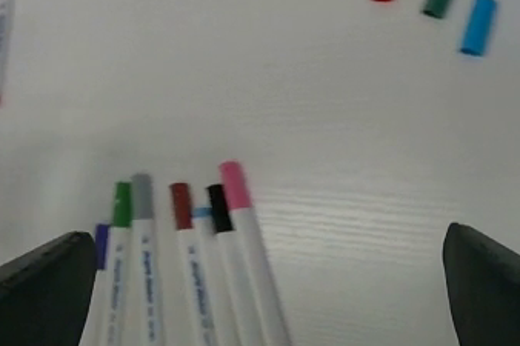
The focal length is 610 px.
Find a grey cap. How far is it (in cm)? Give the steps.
Pixel: (140, 180)
Endpoints: (142, 174), (142, 219)
Size in the image = 219 - 174 = 45 px
Actual size ≈ 2.9 cm
Depth = focal length × actual size / size in the image = 610 × 2.9 / 45 = 39.3 cm
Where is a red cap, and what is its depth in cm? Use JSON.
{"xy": [179, 189], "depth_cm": 38.2}
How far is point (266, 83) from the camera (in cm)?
37.1
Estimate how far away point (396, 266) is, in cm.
32.2
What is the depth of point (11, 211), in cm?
44.5
